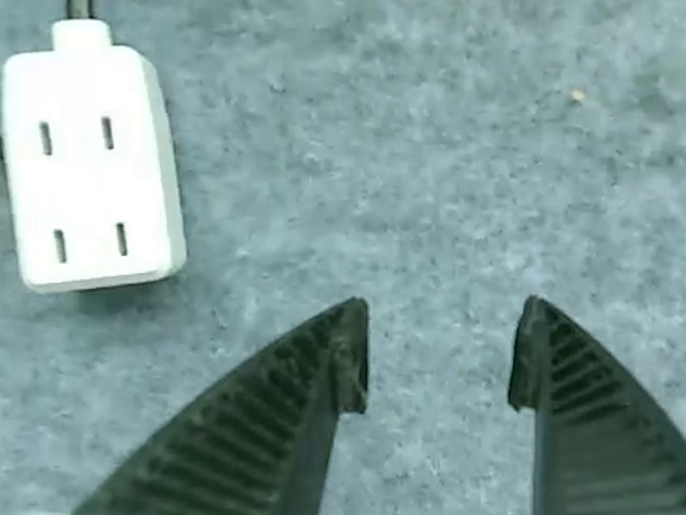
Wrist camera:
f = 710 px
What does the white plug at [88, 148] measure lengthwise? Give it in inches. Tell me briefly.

around 2.2 in

